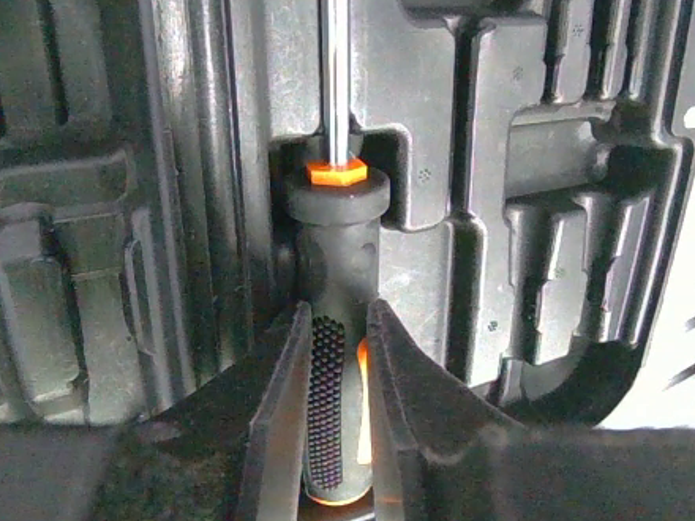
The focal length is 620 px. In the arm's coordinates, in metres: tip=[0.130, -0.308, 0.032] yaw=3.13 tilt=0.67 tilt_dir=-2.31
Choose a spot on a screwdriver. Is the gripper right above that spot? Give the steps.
Screwdriver: pixel (340, 196)
Going straight down, the gripper lands at: (334, 313)
Error right in the picture ~ -0.002 m
Error up in the picture ~ 0.032 m
Picture right, in the arm's axes = (cos(yaw), sin(yaw)) = (cos(3.13), sin(3.13)) = (-1.000, 0.012)
Picture up, in the arm's axes = (-sin(yaw), cos(yaw)) = (-0.012, -1.000)
Move = error right * picture right + error up * picture up = -0.002 * (-1.000, 0.012) + 0.032 * (-0.012, -1.000) = (0.002, -0.032) m
Target = tip + move = (0.130, -0.308) + (0.002, -0.032) = (0.132, -0.340) m
Distance to move = sqrt(0.002**2 + (-0.032)**2) = 0.032 m
Lined up (within 0.02 m)? 0.032 >= 0.02, so no
